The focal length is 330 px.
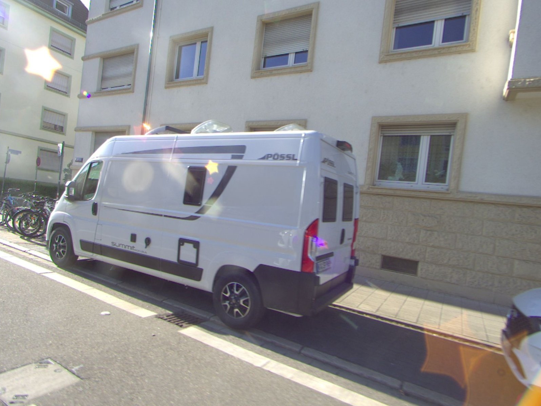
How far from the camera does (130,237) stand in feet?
16.9

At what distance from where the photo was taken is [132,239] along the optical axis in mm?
5006

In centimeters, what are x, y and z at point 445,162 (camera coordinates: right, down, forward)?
(398, -89, 791)

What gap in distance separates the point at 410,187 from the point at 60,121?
29053mm

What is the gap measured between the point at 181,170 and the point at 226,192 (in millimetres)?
861

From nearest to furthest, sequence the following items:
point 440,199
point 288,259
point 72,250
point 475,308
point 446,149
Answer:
1. point 288,259
2. point 72,250
3. point 475,308
4. point 440,199
5. point 446,149

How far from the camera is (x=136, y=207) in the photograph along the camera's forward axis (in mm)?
5072

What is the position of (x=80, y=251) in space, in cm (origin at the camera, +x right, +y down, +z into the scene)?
(-343, 84, 578)

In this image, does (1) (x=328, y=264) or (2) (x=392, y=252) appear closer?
(1) (x=328, y=264)

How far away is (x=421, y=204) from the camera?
7.65 metres

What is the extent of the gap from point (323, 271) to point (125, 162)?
355 cm

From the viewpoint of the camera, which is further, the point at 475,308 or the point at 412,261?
the point at 412,261

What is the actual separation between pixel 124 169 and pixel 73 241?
1.76 metres

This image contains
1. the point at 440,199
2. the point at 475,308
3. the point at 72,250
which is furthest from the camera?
the point at 440,199

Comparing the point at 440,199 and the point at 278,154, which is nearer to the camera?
the point at 278,154

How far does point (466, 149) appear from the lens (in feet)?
24.0

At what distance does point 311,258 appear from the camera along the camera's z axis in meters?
3.85

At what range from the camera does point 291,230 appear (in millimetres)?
3860

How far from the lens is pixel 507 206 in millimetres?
6919

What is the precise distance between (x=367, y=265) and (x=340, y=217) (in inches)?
152

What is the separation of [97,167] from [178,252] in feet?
7.58

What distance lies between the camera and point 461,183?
7311mm

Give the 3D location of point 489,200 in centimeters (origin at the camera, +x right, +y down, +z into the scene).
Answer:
(440, -4, 703)
